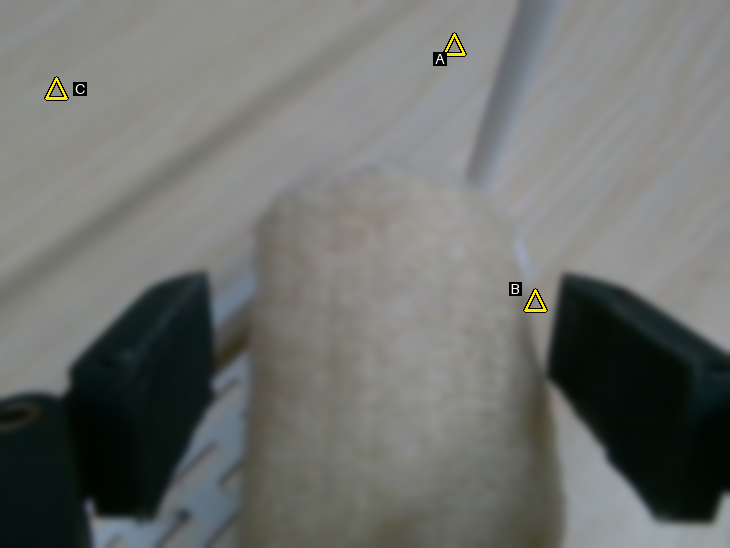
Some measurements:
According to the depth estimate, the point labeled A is 21 cm from the camera.
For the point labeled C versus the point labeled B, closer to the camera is the point labeled B.
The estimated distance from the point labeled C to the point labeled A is 16 cm.
